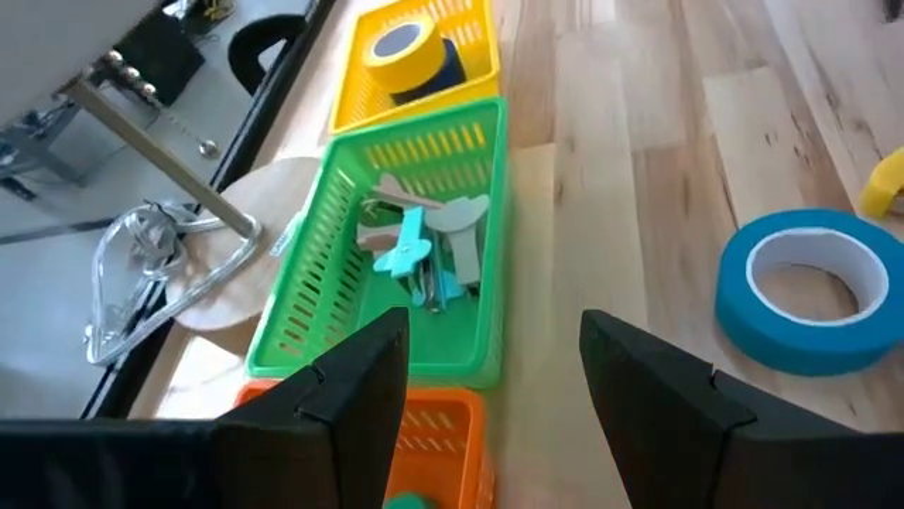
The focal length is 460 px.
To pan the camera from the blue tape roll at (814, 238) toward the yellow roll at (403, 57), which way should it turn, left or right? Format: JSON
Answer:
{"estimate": "left"}
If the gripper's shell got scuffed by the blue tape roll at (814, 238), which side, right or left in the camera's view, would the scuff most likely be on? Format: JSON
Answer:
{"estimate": "right"}
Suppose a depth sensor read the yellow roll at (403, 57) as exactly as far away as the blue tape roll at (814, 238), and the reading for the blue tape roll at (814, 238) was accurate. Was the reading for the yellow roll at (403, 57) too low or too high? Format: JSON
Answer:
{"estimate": "too low"}
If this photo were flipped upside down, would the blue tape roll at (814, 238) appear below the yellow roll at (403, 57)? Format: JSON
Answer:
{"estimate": "no"}
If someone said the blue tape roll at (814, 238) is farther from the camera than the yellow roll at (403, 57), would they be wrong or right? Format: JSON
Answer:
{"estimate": "wrong"}
